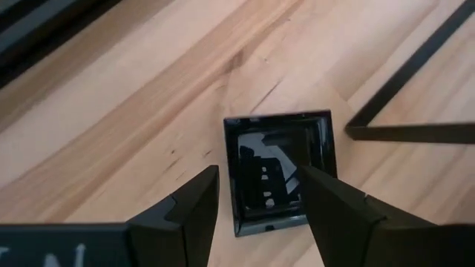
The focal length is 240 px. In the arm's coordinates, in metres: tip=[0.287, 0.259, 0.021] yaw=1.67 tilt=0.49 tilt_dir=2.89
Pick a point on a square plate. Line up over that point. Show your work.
Square plate: at (279, 142)
Spot straight below the gripper: (248, 174)
Offset right in the picture ≈ 0.018 m
Offset up in the picture ≈ 0.019 m
Picture right, in the arm's axes = (cos(yaw), sin(yaw)) = (cos(1.67), sin(1.67)) = (-0.099, 0.995)
Picture up, in the arm's axes = (-sin(yaw), cos(yaw)) = (-0.995, -0.099)
Move = offset right × picture right + offset up × picture up = 0.018 × (-0.099, 0.995) + 0.019 × (-0.995, -0.099) = (-0.021, 0.016) m
New position = tip + move = (0.287, 0.259) + (-0.021, 0.016) = (0.266, 0.275) m
Distance to move = √((-0.021)² + 0.016²) = 0.026 m
Lined up before moving (within 0.02 m)? 0.026 ≥ 0.02, so no
